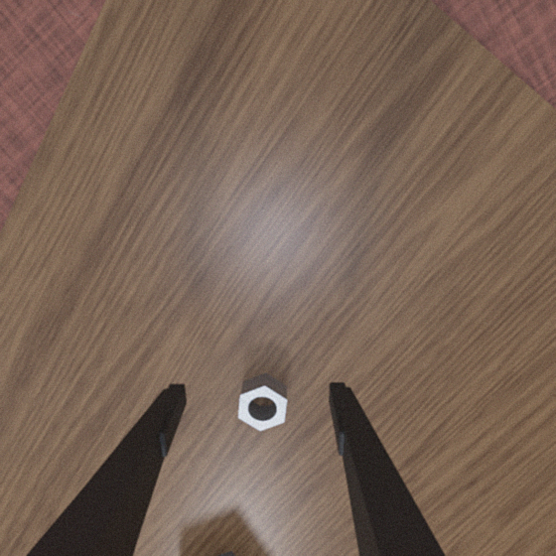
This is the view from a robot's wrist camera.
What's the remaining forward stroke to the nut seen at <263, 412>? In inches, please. 0.7
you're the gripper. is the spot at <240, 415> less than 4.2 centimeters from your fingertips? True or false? true
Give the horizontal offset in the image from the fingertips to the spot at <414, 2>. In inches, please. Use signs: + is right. 2.0
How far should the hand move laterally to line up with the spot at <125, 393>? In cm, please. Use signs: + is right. -6.0
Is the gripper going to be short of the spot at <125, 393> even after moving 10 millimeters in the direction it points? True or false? true
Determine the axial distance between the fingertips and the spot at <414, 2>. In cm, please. 2.2
